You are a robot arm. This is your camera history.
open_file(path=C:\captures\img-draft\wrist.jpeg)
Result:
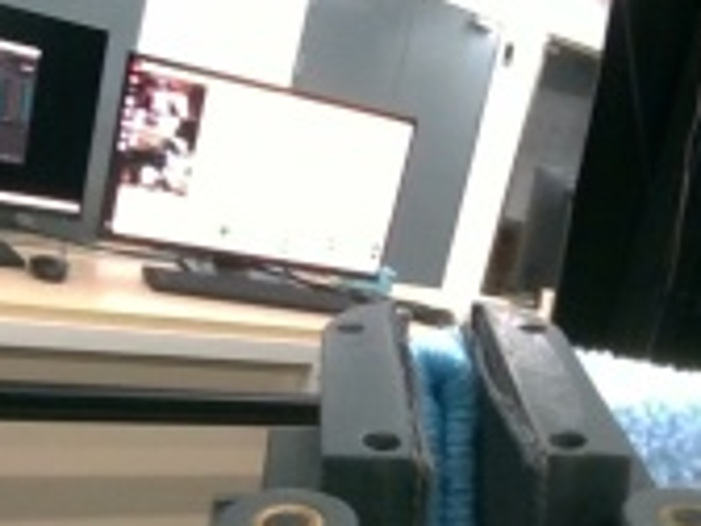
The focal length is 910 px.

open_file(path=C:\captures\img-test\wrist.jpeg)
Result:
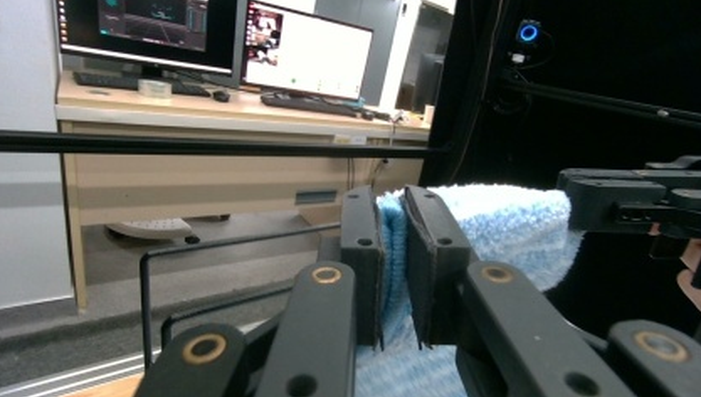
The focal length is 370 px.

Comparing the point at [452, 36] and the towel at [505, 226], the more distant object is the point at [452, 36].
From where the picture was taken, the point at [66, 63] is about 1.35 m away.
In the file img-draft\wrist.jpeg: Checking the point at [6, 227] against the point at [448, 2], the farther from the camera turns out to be the point at [448, 2].
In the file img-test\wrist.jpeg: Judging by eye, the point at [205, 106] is 1.27 m from the camera.
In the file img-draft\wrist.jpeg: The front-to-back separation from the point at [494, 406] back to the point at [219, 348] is 1.41 m.
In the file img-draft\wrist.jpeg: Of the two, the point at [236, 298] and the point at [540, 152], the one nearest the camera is the point at [236, 298].
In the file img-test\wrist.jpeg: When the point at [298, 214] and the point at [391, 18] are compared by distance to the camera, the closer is the point at [298, 214].
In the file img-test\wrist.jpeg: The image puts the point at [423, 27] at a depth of 5.47 m.
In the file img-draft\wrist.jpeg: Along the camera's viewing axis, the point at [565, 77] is 5.92 m out.
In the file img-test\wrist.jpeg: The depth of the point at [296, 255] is 1.88 m.
